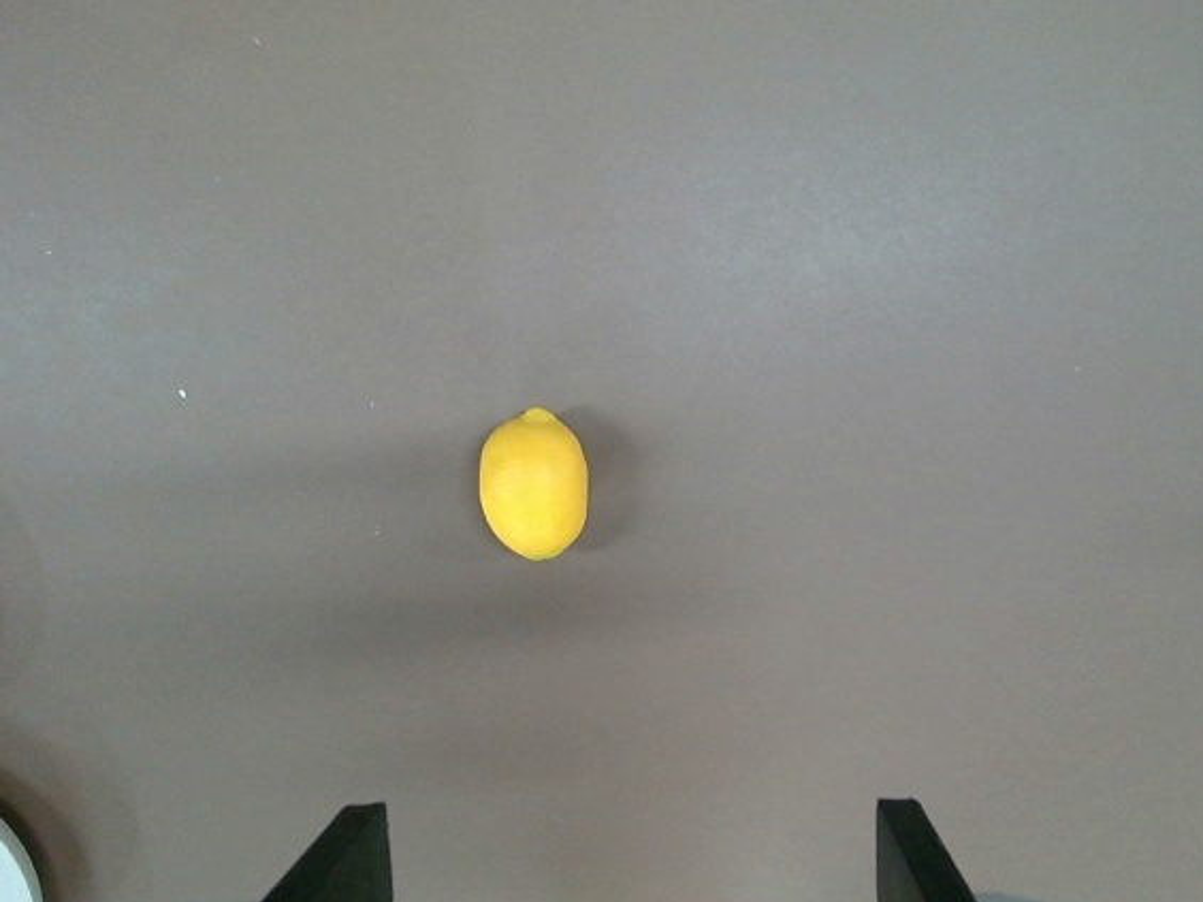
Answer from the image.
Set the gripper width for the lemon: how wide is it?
A grasp on the lemon requires a jaw opening of about 0.061 m.
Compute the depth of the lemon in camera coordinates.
The camera is separated from the lemon by 0.468 m.
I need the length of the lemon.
A ruler laid along the lemon would read about 0.089 m.
